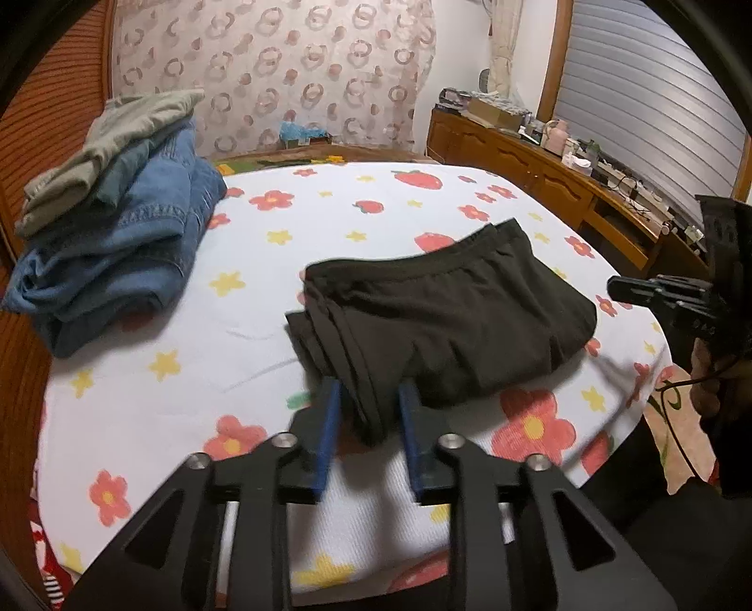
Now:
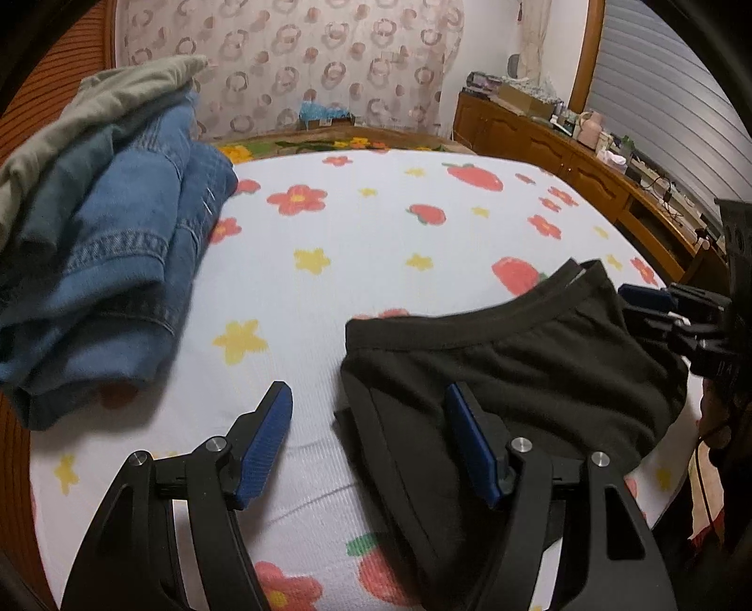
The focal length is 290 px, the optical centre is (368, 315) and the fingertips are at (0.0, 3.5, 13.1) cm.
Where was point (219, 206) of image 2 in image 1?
[213, 205]
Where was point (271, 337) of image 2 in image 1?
[248, 280]
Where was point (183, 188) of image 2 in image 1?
[191, 187]
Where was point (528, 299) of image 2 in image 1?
[442, 252]
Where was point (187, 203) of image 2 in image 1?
[193, 198]
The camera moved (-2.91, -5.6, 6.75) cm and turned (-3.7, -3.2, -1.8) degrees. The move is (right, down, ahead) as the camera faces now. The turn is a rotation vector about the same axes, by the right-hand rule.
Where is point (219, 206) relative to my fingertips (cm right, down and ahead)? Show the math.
In image 1: (213, 205)
Lens distortion: too large to triangulate
Depth ≈ 20.6 cm
Right of the camera ≈ -12.5 cm
Down from the camera ≈ -9.1 cm
From the fingertips = (right, down, depth) - fingertips = (-12.5, -9.1, 20.6) - (0.0, 3.5, 13.1) = (-12.5, -12.6, 7.5) cm
Between the fingers? no
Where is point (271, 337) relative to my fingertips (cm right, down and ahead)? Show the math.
In image 1: (248, 280)
Lens distortion: small
Corrected for the turn = (248, 280) rotated by (3.7, 3.2, 1.8) degrees = (267, 258)
Shift in y = 258 - 337 = -79 px
Pixels from centre = 258 - 315 = -57 px
Depth = (focal length · move down - pixels from centre · move ahead) / shift = (290 · (-5.6) - (-57) · 6.75) / (-79) = (-1624 - (-384.75)) / (-79) = -1239.25 / (-79) = 15.7 cm
Right of the camera ≈ -5.5 cm
Down from the camera ≈ 1.2 cm
From the fingertips = (right, down, depth) - fingertips = (-5.5, 1.2, 15.7) - (0.0, 3.5, 13.1) = (-5.5, -2.3, 2.6) cm
Between the fingers? no
